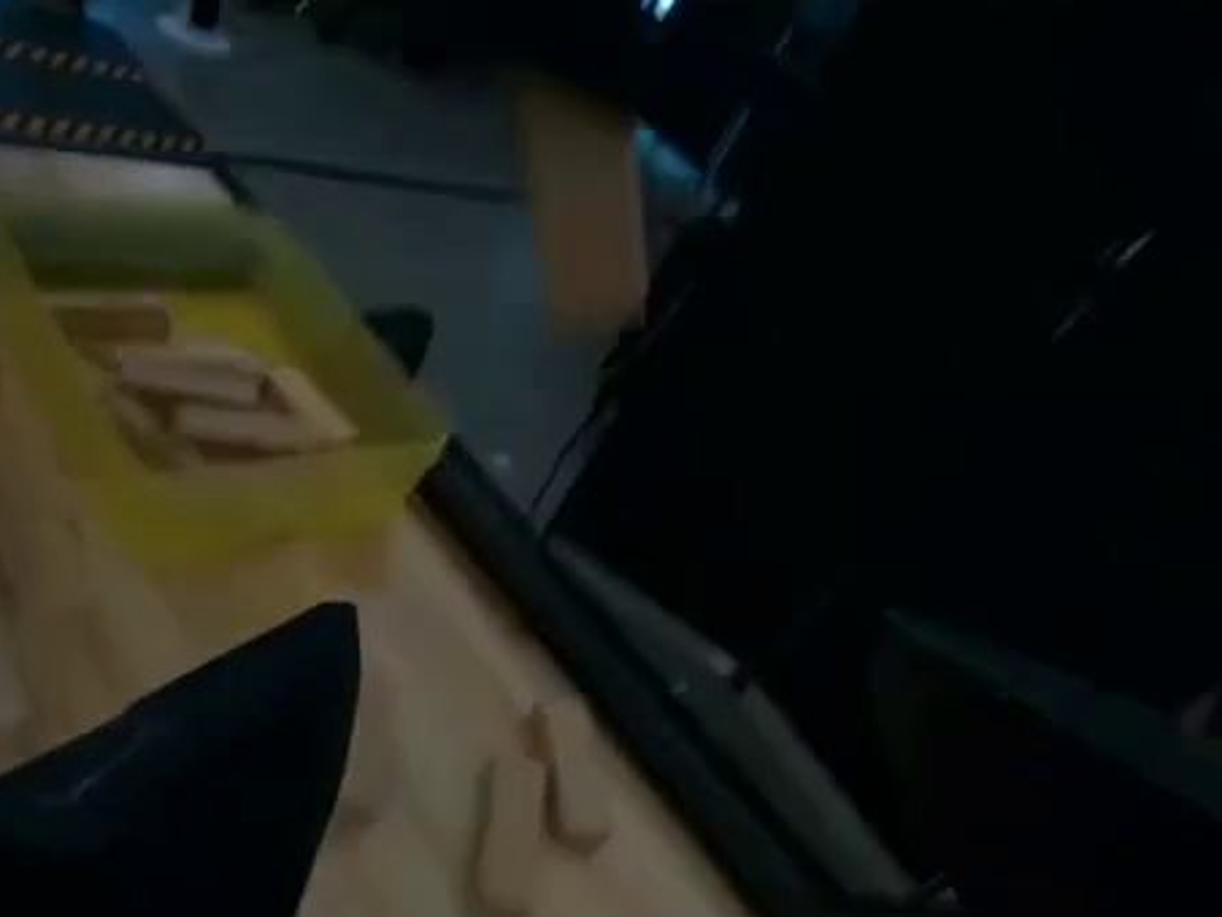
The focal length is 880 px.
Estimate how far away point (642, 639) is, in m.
1.926
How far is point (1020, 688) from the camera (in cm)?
8.2
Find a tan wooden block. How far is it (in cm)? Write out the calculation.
Location: (560, 726)
Endpoints: (557, 699), (585, 850)
Apparent size = √((585 − 557)² + (850 − 699)²) = 154 px
Physical size ≈ 7.8 cm
Distance = focal length × physical size / apparent size = 880 × 7.8 / 154 = 44.6 cm
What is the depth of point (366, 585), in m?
0.486
